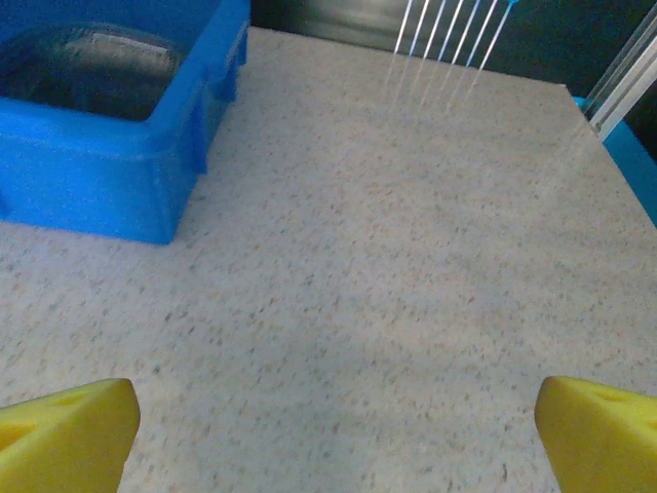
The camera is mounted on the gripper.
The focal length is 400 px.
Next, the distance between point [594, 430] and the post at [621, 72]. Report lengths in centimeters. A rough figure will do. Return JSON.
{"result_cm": 55}
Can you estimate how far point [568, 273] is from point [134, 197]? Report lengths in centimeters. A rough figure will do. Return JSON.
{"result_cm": 31}
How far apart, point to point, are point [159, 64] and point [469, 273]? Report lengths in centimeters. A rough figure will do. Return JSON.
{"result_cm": 30}
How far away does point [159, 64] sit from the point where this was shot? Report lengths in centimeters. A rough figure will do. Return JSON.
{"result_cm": 33}
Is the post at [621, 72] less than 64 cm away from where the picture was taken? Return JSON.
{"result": true}
